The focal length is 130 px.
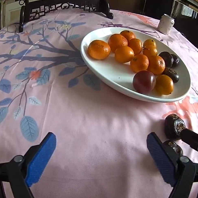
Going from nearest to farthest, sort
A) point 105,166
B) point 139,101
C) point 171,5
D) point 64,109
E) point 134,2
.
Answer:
point 105,166 → point 64,109 → point 139,101 → point 134,2 → point 171,5

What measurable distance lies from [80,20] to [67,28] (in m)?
0.090

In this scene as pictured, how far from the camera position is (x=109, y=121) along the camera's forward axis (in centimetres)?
18.0

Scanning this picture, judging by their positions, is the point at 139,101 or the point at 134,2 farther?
the point at 134,2

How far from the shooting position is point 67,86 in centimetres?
20.8

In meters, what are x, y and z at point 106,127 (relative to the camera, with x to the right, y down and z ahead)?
(0.010, 0.040, 0.175)

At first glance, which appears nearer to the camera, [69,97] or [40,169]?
[40,169]

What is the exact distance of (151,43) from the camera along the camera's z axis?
0.906 feet

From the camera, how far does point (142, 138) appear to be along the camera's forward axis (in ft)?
0.556

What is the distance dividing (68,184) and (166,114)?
0.192 meters

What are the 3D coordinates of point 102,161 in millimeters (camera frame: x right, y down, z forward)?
(4, 79, 145)

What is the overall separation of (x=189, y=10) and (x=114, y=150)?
3056mm

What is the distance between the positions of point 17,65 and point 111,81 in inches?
8.45

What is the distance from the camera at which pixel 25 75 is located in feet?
0.704

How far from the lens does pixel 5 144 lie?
13.3 cm

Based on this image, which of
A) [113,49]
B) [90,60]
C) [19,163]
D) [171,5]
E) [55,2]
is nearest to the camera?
[19,163]

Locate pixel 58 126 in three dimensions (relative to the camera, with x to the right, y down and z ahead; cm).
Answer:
(-5.6, 3.8, 16.5)

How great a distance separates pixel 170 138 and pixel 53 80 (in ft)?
0.718

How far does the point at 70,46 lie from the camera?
28.4cm

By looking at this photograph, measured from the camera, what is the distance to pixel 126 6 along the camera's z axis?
37.03 inches

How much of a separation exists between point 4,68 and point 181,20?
2687mm

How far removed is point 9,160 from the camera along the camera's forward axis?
12.1 cm
